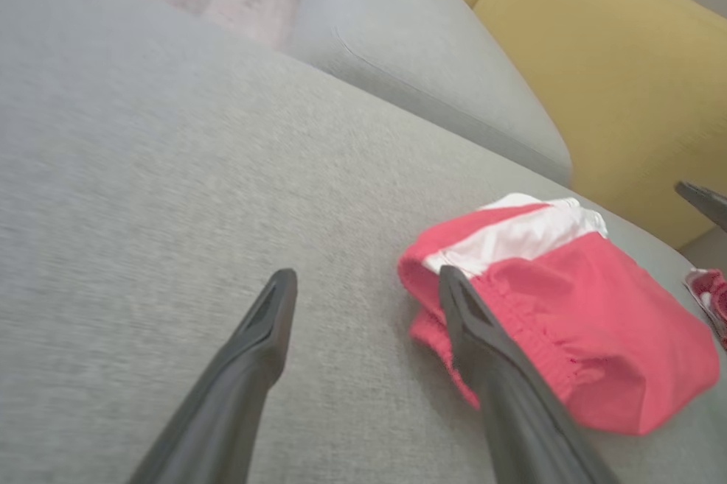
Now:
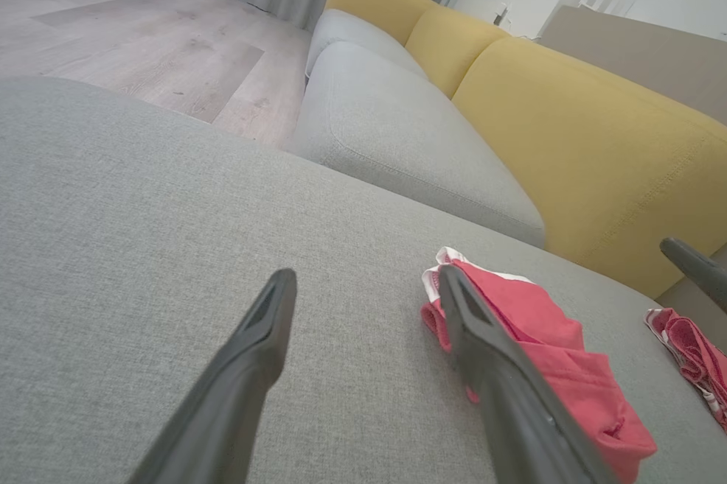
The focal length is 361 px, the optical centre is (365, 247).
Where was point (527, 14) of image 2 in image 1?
out of view
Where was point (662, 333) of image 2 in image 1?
[702, 296]
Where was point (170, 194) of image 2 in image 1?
[115, 98]
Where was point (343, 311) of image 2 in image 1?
[361, 276]
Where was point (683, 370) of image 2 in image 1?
[724, 340]
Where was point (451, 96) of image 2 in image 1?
[473, 4]
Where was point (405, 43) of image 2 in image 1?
out of view
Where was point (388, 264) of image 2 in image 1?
[416, 210]
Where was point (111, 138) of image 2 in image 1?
[33, 15]
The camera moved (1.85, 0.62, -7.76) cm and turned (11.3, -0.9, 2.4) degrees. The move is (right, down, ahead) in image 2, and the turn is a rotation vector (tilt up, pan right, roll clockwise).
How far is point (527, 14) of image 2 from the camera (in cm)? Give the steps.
Match in image 1: out of view, so can't triangulate
Depth by eye: about 186.3 cm
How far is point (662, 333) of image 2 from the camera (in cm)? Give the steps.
Match in image 1: (702, 296)
Lens distortion: too large to triangulate
Depth by eye: about 47.5 cm
